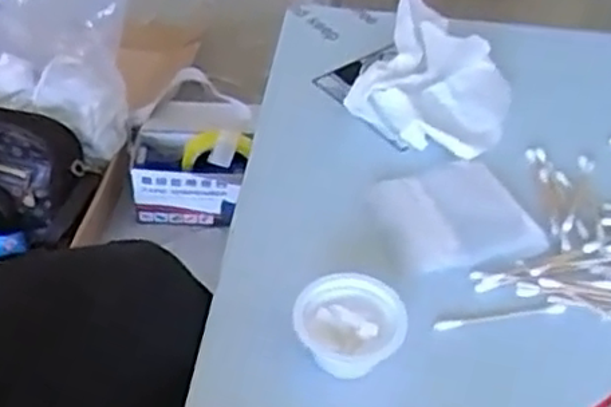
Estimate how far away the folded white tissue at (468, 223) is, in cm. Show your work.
Opposite edges: (367, 197), (547, 245)
True span ≈ 11.0 cm
Span in the image = sqrt((547 - 367)^2 + (245 - 197)^2) = 186 px
Focal length ≈ 810 px
Distance from the camera = focal length * true span / span in the image = 810 * 11.0 / 186 = 47.9 cm
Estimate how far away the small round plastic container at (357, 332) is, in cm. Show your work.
Opposite edges: (292, 325), (407, 325)
True span ≈ 5.8 cm
Span in the image = 407 - 292 = 115 px
Distance from the camera = focal length * true span / span in the image = 810 * 5.8 / 115 = 40.9 cm
